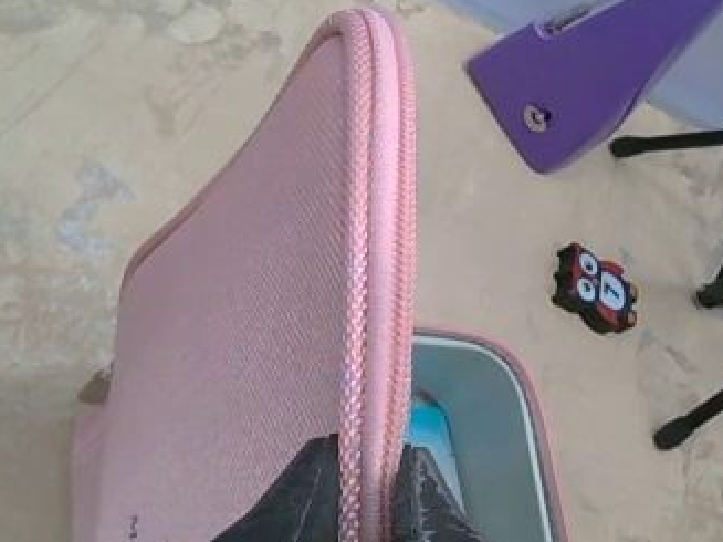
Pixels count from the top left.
(1) Is the point at <164, 463> at less than 30 centimetres from the camera? (Y/N)
Solution: Y.
(2) Between the point at <385, 428> and the point at <215, 43>, which is further from where the shot was taken?
Solution: The point at <215, 43>.
(3) What's the camera depth reading for the point at <93, 317>?
Solution: 44.2 centimetres.
(4) the camera and the point at <290, 167> more than 37 centimetres apart? (Y/N)
Solution: N.
(5) Is the point at <370, 536> nearer to the point the photo was taken from than the point at <248, 69>? (Y/N)
Solution: Y.
(6) So how far is the point at <248, 69> from the point at <164, 463>?
Solution: 39.5 centimetres.
